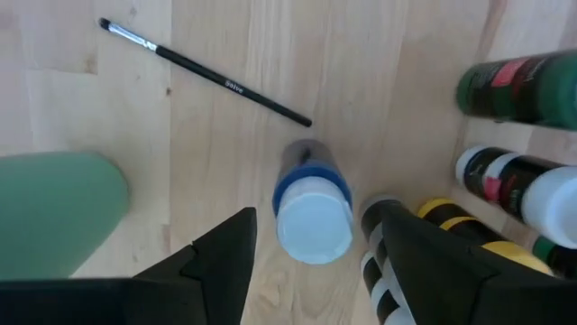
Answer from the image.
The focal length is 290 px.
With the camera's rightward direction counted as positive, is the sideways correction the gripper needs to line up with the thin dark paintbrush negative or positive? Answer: negative
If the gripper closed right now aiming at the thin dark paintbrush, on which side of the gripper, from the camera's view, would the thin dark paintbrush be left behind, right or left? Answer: left
